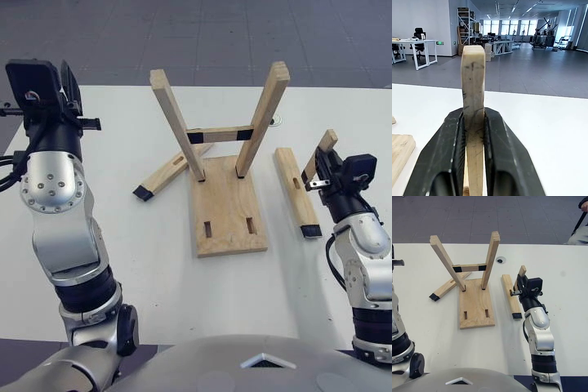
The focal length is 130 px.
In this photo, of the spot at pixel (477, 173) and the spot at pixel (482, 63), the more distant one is the spot at pixel (477, 173).
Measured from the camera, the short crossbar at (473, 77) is 3 in away.
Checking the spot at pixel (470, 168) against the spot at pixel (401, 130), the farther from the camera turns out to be the spot at pixel (401, 130).
